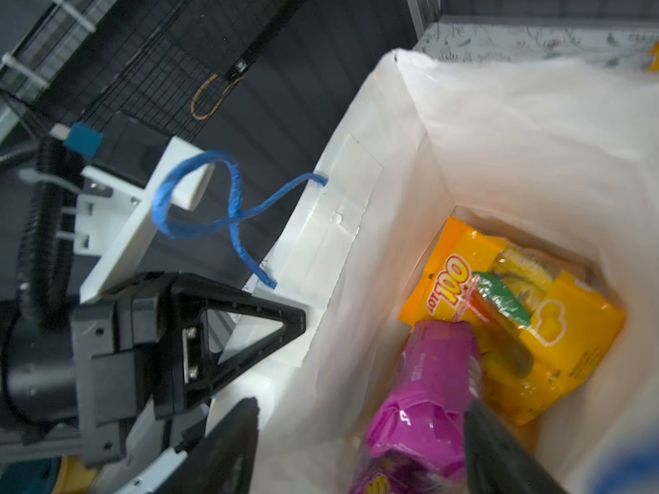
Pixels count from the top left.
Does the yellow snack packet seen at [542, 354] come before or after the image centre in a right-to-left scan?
before
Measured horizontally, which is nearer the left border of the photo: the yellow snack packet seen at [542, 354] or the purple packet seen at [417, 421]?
the purple packet
